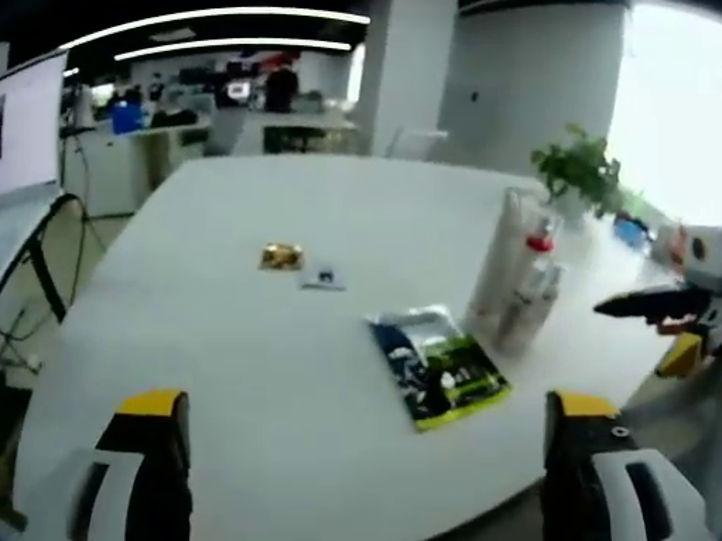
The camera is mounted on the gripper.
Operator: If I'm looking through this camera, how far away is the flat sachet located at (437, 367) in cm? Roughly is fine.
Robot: 30
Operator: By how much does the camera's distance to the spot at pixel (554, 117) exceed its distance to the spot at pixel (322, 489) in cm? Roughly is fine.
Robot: 193
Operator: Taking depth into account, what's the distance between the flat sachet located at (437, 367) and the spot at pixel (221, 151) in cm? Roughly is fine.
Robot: 204
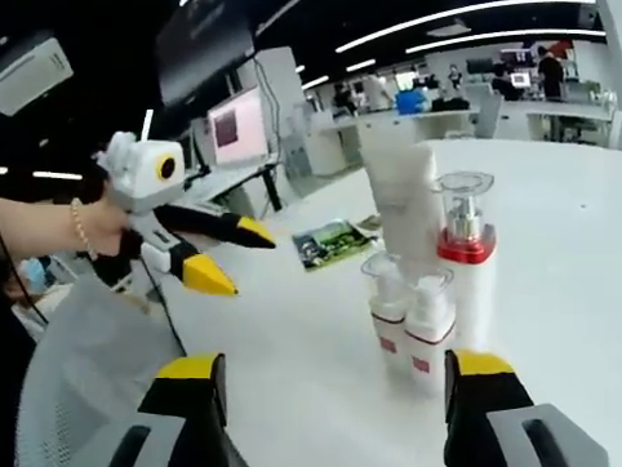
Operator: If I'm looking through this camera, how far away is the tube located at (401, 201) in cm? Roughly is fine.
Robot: 19
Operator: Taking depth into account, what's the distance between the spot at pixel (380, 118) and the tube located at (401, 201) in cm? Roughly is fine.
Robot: 314
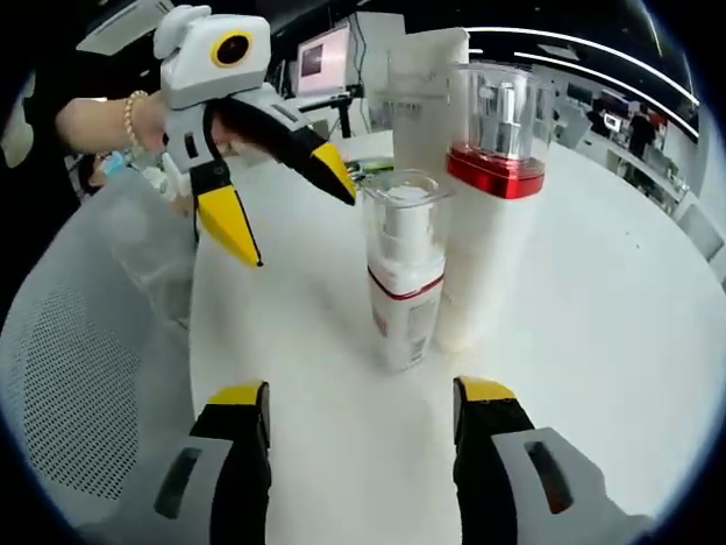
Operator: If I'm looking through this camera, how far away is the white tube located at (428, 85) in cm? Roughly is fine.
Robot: 9
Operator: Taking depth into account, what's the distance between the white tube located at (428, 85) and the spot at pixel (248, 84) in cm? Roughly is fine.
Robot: 13
